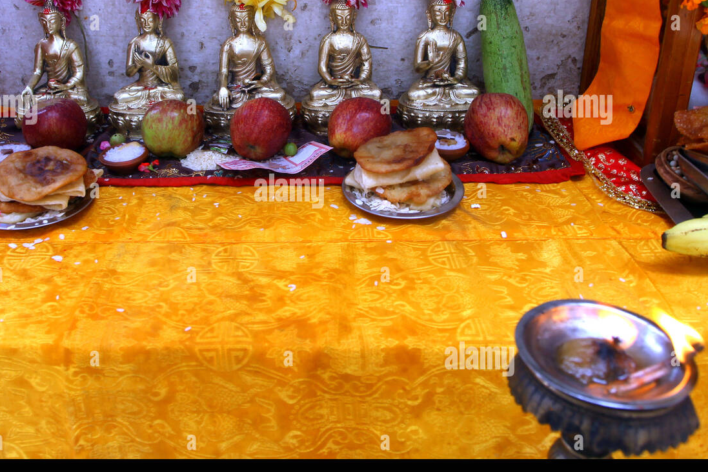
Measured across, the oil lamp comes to 5.0 in.
